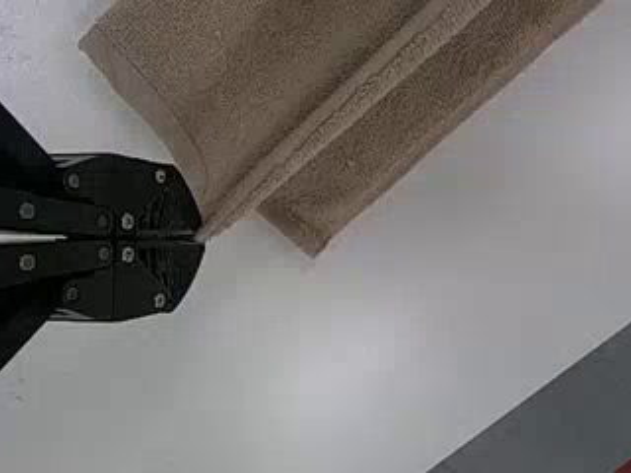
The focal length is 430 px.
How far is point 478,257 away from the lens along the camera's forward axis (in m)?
0.290

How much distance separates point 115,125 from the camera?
24.5 centimetres

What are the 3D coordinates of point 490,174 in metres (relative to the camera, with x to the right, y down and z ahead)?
(0.114, -0.041, 0.271)

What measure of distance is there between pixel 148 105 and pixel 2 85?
0.077 metres

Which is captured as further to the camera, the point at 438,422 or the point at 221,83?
the point at 438,422

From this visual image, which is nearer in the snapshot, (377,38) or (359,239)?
(377,38)

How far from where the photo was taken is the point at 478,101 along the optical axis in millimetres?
247

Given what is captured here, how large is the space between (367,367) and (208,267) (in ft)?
0.444

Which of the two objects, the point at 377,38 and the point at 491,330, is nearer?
the point at 377,38

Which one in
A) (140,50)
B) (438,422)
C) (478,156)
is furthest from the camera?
(438,422)

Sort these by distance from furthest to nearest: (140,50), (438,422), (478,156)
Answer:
(438,422) → (478,156) → (140,50)

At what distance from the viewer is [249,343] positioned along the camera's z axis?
297 mm

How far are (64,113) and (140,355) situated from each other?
0.515ft

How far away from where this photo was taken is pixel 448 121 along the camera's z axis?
249 millimetres

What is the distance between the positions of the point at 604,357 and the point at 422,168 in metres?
1.505

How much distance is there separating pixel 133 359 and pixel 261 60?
20.9 cm

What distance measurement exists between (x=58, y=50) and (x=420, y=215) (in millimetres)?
225

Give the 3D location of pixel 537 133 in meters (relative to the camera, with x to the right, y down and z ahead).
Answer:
(0.143, -0.067, 0.265)

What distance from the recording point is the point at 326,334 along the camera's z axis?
0.983ft

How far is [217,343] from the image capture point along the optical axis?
295 millimetres

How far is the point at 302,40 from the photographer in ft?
0.729

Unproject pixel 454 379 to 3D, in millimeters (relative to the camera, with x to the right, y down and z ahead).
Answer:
(107, 110, 322)

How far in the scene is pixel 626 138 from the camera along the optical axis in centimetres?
27.0
